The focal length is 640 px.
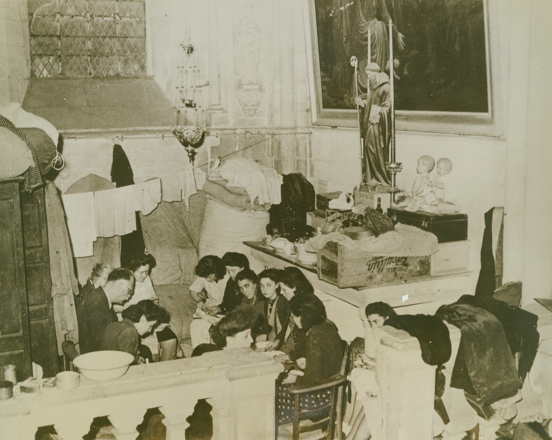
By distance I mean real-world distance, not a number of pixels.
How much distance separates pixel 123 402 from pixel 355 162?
374cm

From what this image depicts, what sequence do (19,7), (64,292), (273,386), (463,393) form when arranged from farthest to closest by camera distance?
(19,7) → (64,292) → (463,393) → (273,386)

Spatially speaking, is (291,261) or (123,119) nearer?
(291,261)

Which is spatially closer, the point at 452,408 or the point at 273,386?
the point at 273,386

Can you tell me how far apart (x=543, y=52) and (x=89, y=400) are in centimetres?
355

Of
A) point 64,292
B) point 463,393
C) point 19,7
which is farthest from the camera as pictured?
point 19,7

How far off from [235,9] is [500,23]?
355cm

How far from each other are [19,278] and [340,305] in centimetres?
270

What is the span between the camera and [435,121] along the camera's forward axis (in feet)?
17.0

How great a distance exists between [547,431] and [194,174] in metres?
4.45

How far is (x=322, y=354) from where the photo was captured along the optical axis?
4.75 m

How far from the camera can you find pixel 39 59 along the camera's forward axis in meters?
6.82

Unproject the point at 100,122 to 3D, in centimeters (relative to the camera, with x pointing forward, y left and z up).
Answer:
(687, 188, 104)

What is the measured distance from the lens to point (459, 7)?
15.3 ft

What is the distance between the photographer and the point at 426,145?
5.35 metres

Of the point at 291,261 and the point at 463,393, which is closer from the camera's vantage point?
the point at 463,393

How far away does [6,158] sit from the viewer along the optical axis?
501 cm

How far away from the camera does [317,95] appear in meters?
7.00

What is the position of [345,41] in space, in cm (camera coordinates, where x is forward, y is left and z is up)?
(625, -68, 174)

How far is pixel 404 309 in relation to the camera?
5199 mm

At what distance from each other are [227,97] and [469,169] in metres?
3.39

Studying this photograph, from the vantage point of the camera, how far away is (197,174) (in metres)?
7.34

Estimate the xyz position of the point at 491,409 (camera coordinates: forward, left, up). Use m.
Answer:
(4.56, -1.53, -1.35)
